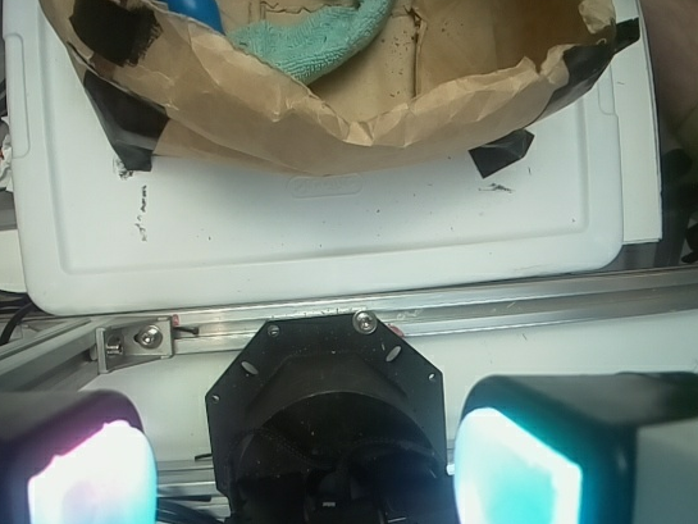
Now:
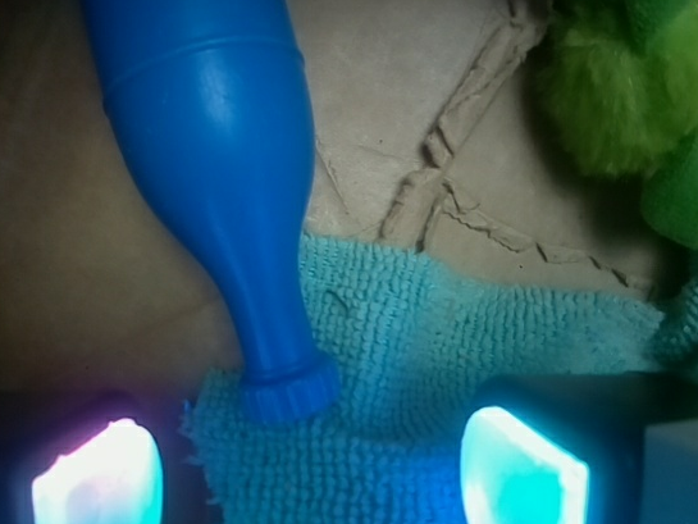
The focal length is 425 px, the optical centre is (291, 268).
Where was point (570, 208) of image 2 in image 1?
out of view
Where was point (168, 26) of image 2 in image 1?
out of view
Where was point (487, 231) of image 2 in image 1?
[284, 10]
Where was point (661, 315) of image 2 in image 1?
[354, 9]
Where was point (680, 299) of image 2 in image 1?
[358, 0]
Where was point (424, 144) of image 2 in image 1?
out of view
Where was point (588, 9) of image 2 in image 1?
out of view
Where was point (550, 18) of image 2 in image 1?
out of view
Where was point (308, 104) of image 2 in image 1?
out of view
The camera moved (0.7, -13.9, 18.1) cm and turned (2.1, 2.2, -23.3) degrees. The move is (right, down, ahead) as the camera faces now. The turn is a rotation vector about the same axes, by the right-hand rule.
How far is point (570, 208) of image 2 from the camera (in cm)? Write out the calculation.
Match in image 1: out of view, so can't triangulate
Depth by eye ≈ 9.3 cm
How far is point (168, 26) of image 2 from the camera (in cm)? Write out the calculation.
Match in image 1: out of view, so can't triangulate
Depth by eye ≈ 6.0 cm
